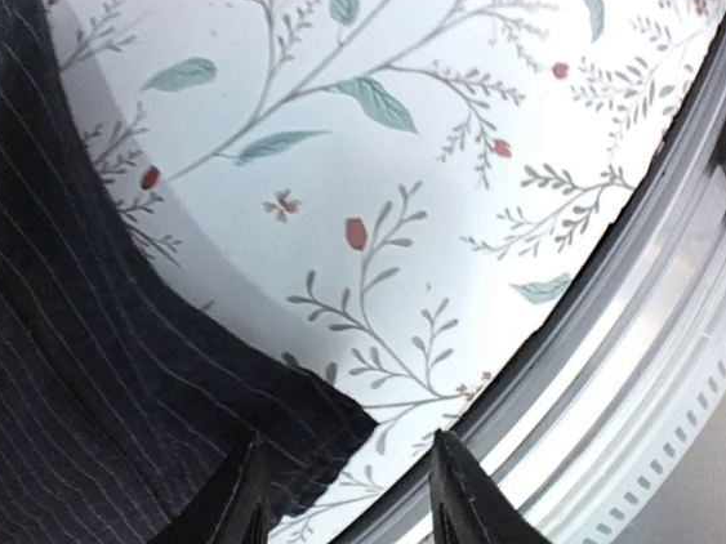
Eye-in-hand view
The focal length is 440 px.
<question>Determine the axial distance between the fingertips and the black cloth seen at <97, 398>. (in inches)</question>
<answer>1.1 in</answer>
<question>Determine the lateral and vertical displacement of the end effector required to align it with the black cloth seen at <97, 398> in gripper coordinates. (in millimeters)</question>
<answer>Left: 88 mm; down: 21 mm</answer>
